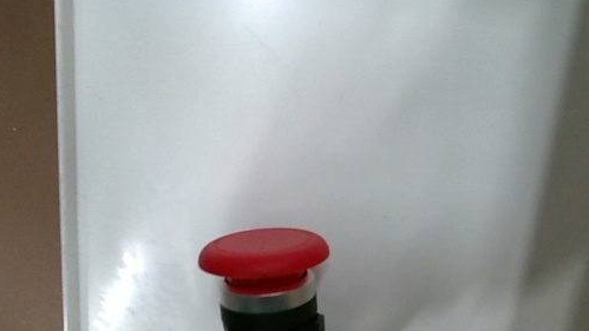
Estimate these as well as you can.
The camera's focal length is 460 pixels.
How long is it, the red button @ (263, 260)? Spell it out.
Four centimetres.
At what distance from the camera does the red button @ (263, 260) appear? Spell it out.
Thirteen centimetres.
